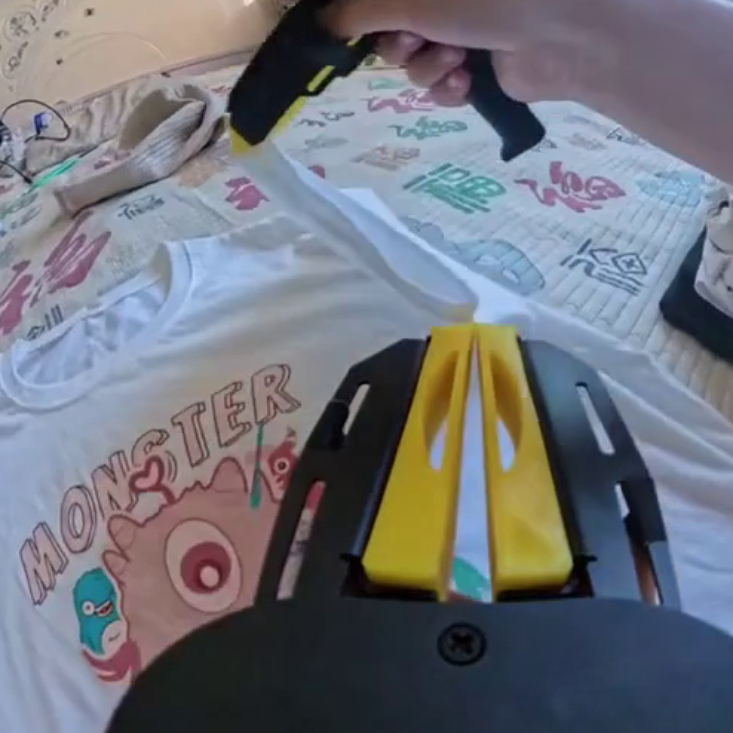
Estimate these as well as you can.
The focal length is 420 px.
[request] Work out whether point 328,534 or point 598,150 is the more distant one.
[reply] point 598,150
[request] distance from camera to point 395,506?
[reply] 2.9 inches
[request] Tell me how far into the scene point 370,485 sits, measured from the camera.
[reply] 3.1 inches
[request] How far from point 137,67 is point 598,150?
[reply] 77.2 inches
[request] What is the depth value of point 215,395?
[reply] 11.5 inches
